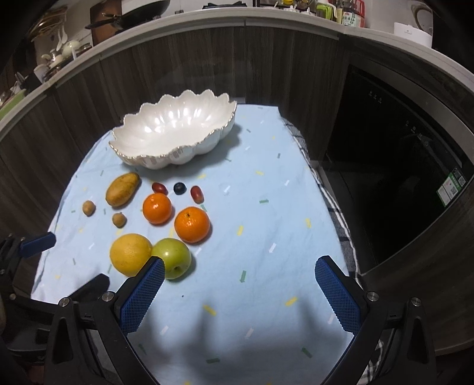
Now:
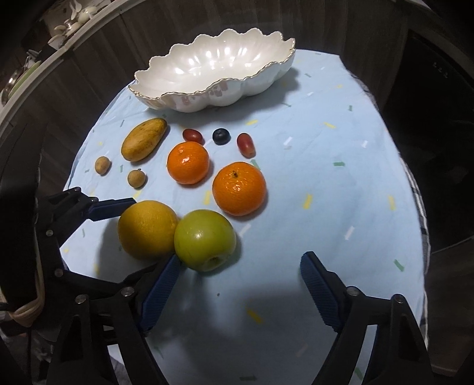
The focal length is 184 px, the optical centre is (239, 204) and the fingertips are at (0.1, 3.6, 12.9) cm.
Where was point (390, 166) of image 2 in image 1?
[308, 196]
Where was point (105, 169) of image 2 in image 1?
[91, 211]
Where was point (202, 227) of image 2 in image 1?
[168, 247]
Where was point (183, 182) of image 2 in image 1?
[154, 222]
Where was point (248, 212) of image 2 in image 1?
[198, 239]
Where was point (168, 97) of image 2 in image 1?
[141, 158]
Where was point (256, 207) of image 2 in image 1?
[204, 236]
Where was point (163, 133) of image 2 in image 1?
[137, 185]
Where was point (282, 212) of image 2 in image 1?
[222, 238]
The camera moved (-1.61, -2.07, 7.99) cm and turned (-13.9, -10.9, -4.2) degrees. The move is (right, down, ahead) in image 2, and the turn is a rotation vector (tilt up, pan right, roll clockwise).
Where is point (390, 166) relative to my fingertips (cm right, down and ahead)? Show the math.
Match in image 1: (308, 196)
Lens distortion: too large to triangulate
Estimated depth ≈ 15.5 cm
Right of the camera ≈ 17.6 cm
Down from the camera ≈ -4.4 cm
Offset = (right, down, depth) - fingertips = (17.6, -4.4, 15.5) - (0.1, 3.6, 12.9) = (17.5, -8.0, 2.6) cm
Between the fingers? no
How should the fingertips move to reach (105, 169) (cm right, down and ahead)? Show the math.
Match in image 1: (91, 211)
Lens distortion: too large to triangulate
Estimated depth ≈ 22.2 cm
Right of the camera ≈ -20.6 cm
Down from the camera ≈ -5.2 cm
Offset = (right, down, depth) - fingertips = (-20.6, -5.2, 22.2) - (0.1, 3.6, 12.9) = (-20.7, -8.8, 9.3) cm
Between the fingers? no
